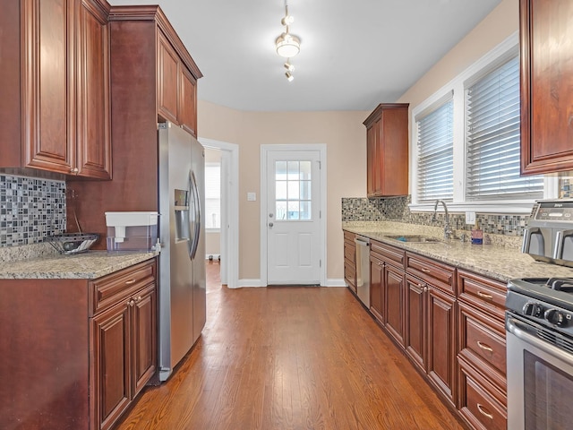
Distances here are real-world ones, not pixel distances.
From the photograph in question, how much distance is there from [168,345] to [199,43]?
2.49 metres

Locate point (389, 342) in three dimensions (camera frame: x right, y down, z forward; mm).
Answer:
(902, 1113, 2793)

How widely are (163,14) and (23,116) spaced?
115 centimetres

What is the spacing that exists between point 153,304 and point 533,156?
2318 mm

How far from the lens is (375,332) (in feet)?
9.90

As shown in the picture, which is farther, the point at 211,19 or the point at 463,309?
the point at 211,19

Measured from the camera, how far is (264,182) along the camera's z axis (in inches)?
188

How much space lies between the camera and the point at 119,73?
2.13 m

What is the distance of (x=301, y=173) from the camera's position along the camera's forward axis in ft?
15.8

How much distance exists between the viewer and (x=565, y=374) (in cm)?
103

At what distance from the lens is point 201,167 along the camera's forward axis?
2.88 metres

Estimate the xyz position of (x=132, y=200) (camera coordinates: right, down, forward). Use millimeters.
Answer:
(-1029, -99, 2146)

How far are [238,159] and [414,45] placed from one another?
2718 mm

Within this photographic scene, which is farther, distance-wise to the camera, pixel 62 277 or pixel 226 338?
pixel 226 338

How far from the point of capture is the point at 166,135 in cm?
213

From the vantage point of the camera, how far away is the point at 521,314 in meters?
1.20

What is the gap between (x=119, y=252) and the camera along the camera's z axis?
6.79 feet

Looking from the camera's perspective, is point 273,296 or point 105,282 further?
point 273,296

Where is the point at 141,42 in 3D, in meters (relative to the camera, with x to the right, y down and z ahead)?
(-0.97, -1.15, 2.13)

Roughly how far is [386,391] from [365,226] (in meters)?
2.91

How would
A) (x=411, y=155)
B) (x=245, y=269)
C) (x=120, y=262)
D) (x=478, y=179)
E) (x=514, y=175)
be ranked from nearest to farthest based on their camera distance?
(x=120, y=262) < (x=514, y=175) < (x=478, y=179) < (x=411, y=155) < (x=245, y=269)

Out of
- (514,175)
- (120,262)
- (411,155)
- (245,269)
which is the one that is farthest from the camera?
(245,269)

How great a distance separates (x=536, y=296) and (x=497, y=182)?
62.0 inches
